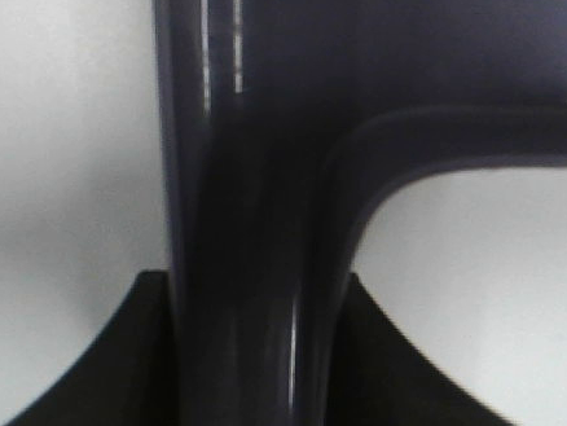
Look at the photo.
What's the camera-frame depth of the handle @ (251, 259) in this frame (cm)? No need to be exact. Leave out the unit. 13
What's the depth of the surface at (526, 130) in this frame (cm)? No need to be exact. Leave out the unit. 13
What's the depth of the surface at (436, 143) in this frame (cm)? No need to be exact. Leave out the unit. 13
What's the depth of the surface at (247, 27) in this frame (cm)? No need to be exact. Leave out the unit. 12
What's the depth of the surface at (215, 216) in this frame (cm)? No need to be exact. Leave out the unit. 13
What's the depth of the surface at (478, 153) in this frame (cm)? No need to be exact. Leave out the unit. 13
